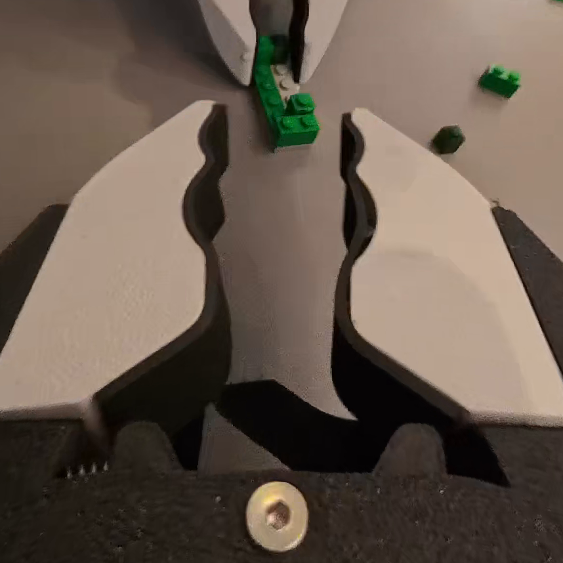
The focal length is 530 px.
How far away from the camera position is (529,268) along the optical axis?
84mm

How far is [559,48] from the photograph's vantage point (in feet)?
0.869

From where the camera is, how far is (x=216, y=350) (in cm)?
8.0

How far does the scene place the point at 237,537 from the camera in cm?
5.5

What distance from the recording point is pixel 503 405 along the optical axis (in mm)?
68

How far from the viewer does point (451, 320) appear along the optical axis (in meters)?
0.076

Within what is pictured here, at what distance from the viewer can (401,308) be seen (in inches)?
3.07

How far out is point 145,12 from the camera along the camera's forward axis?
215 millimetres

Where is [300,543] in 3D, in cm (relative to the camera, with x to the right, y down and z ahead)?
(0.2, 2.3, 5.5)

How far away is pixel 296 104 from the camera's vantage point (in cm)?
19.5

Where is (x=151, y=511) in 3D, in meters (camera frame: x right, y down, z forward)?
(-0.012, 0.020, 0.056)

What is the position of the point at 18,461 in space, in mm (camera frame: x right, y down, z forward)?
(-28, 18, 64)
